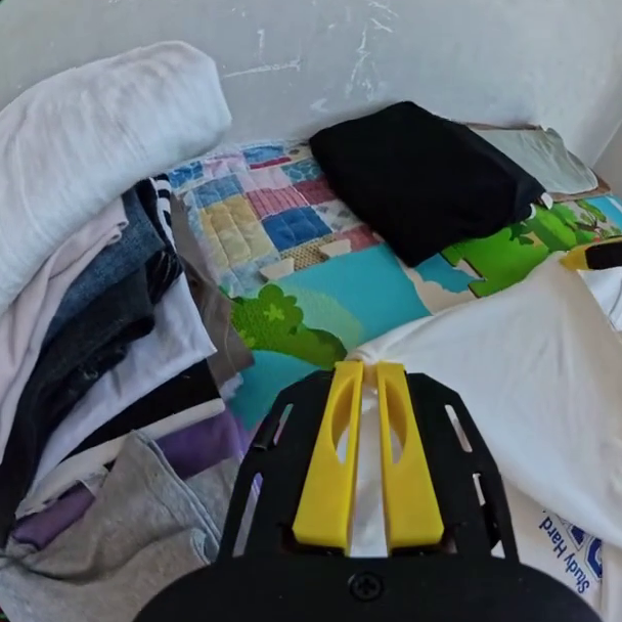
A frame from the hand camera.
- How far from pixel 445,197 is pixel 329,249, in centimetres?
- approx 16.6 centimetres
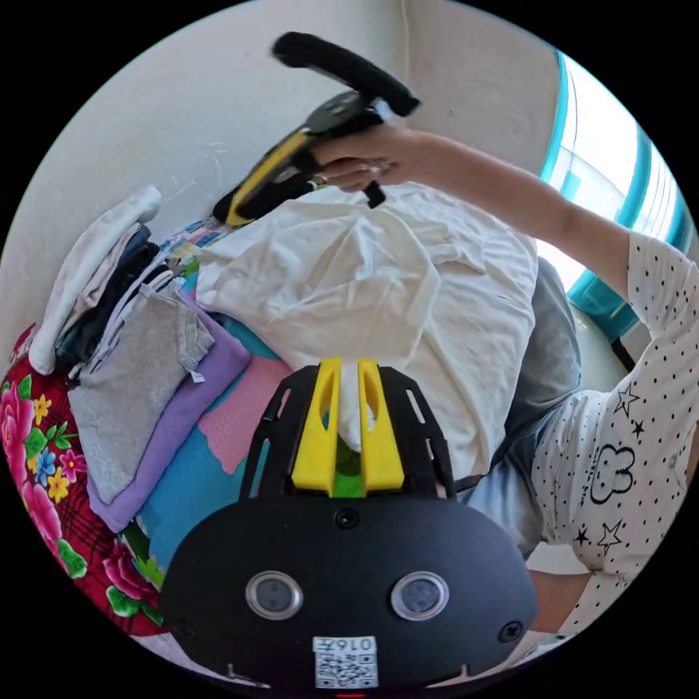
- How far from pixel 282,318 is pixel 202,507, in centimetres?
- approx 26.8 centimetres
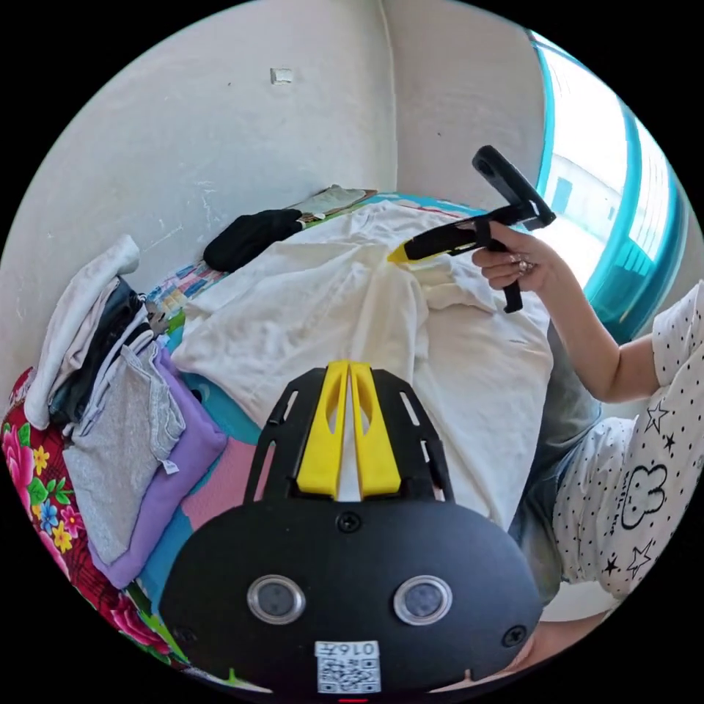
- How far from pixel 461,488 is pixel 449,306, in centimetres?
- approx 23.5 centimetres
